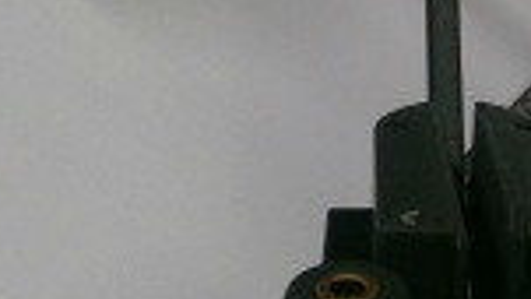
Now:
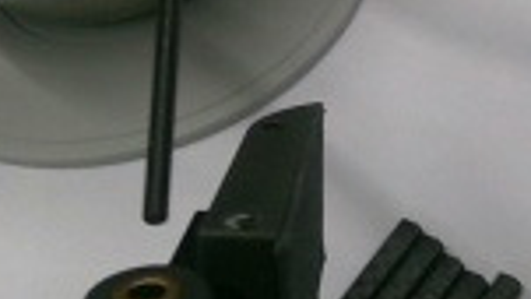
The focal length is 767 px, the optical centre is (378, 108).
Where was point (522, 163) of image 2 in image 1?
out of view
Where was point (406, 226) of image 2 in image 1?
out of view
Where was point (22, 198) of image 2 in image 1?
[184, 11]
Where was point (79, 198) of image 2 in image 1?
[238, 15]
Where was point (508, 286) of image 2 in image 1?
out of view
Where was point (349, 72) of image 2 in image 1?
out of view
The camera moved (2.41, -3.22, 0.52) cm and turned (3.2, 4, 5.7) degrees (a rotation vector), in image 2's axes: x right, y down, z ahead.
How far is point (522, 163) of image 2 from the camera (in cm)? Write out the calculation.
Same point in image 1: out of view, so can't triangulate
Depth by eye ≈ 19.5 cm
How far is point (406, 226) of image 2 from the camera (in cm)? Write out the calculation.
Same point in image 1: out of view, so can't triangulate
Depth by eye ≈ 18.0 cm
